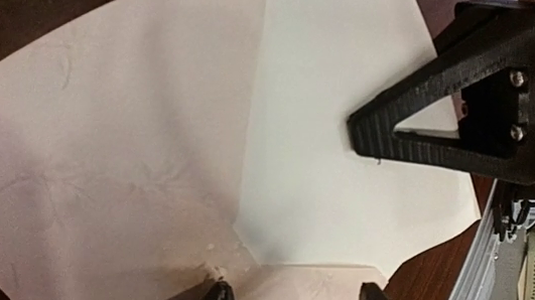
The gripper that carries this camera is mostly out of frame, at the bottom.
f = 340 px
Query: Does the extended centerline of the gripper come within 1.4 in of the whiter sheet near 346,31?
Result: no
